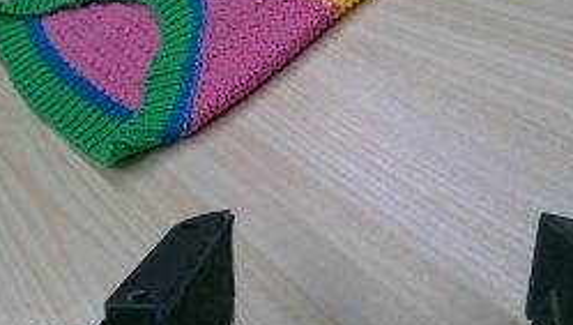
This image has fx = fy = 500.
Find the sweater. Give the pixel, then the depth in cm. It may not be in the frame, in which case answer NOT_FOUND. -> <192, 35>, 20 centimetres
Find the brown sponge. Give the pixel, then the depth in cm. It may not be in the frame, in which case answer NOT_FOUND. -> NOT_FOUND
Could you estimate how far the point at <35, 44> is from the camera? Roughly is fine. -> 25 centimetres
